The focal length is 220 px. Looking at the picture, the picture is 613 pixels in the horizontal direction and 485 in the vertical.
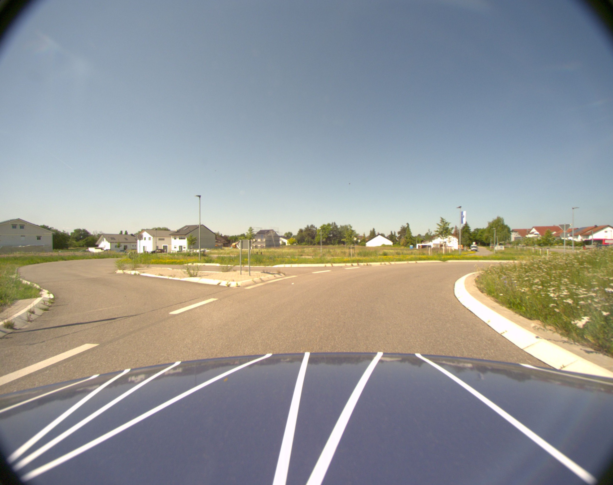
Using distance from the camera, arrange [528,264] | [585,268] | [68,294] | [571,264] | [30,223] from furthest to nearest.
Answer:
1. [30,223]
2. [528,264]
3. [68,294]
4. [571,264]
5. [585,268]

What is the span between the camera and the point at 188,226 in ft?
234

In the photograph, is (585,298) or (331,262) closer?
(585,298)

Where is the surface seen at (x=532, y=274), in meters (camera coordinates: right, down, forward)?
(7.56, 1.00, 7.23)

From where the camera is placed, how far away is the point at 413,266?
17004mm

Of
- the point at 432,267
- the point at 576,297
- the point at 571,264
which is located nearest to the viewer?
the point at 576,297

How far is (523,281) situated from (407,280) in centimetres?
417

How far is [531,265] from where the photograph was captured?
9.12 meters

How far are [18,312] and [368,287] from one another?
10.0 m

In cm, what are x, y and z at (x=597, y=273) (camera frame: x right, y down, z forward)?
(748, 74, 556)

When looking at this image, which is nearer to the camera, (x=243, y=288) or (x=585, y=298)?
(x=585, y=298)

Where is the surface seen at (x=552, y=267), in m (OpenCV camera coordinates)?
(8.29, 0.75, 7.30)

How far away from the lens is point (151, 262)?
2274 centimetres

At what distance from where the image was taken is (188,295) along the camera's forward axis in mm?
7562

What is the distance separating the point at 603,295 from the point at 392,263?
1447 cm

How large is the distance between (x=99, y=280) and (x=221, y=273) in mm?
6061

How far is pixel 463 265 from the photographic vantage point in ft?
59.0

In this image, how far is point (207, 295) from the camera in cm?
737

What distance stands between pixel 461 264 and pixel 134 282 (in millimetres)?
23379

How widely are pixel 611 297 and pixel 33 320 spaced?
40.0 feet

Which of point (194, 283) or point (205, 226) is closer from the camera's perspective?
point (194, 283)

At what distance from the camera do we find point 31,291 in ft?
25.0

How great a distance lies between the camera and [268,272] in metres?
13.5
